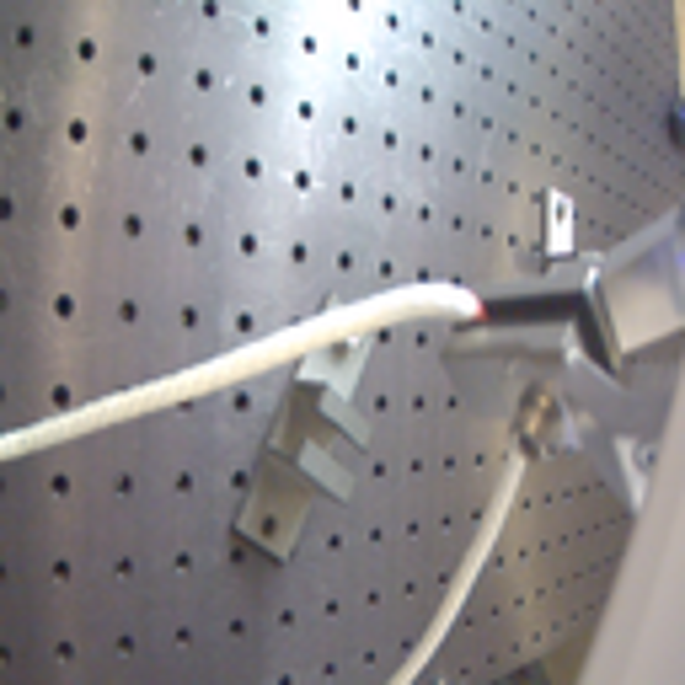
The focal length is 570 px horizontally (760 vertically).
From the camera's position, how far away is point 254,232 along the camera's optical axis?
22.8 centimetres

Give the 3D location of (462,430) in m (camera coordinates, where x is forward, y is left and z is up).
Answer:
(0.303, -0.063, -0.035)

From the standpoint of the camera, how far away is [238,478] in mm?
236

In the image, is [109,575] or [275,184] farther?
[275,184]

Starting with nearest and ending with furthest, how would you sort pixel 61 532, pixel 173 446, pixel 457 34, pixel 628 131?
pixel 61 532 < pixel 173 446 < pixel 457 34 < pixel 628 131

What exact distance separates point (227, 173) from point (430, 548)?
0.18 m

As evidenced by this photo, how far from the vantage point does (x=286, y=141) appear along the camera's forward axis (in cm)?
23.6

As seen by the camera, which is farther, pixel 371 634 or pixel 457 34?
pixel 457 34

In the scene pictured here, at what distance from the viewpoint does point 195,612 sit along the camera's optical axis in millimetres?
214

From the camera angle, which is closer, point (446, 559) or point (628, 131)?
point (446, 559)

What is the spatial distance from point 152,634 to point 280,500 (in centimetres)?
6.9

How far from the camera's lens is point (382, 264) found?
10.89 inches

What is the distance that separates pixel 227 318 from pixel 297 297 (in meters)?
0.03

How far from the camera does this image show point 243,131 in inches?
8.81

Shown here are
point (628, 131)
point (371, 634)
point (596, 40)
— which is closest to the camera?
point (371, 634)

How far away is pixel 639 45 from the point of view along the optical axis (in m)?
0.45

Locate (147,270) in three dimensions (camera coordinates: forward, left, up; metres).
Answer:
(0.202, 0.075, 0.022)

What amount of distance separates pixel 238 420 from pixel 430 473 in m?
0.11

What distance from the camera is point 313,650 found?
0.25m

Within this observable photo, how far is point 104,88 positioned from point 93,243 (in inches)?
1.75

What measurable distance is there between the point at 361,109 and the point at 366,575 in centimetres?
16.9

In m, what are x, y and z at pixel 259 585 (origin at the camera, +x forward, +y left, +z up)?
(0.232, 0.038, -0.077)

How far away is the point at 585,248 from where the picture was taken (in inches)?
14.97
